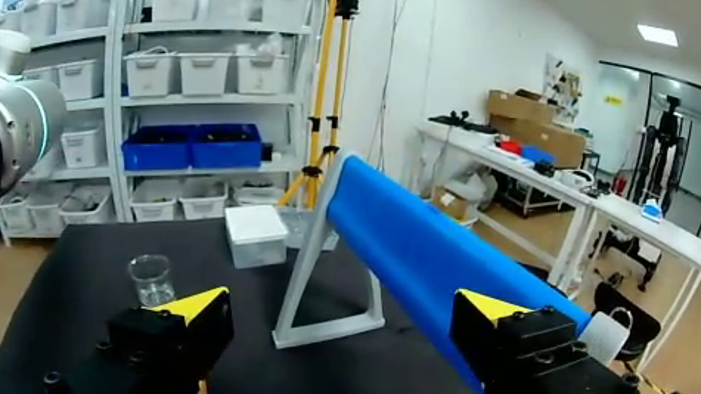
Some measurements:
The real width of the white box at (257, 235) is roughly 11.3cm.
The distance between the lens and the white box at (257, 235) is 53.3cm.
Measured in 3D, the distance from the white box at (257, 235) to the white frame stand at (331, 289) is 16.1cm.
